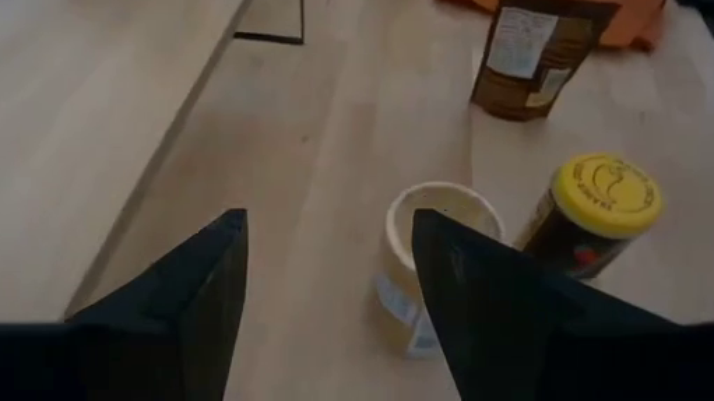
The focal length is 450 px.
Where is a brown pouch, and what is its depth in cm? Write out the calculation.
Location: (547, 28)
Edge pixels: (488, 41), (579, 66)
Size in the image = √((579 - 488)² + (66 - 41)²) = 94 px
Real size ≈ 7.5 cm
Distance = focal length · real size / size in the image = 450 · 7.5 / 94 = 35.9 cm
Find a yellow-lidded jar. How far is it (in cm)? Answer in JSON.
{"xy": [600, 206], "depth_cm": 22.8}
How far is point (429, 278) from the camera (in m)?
0.096
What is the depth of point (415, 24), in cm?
52.1
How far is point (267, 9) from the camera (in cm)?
55.9
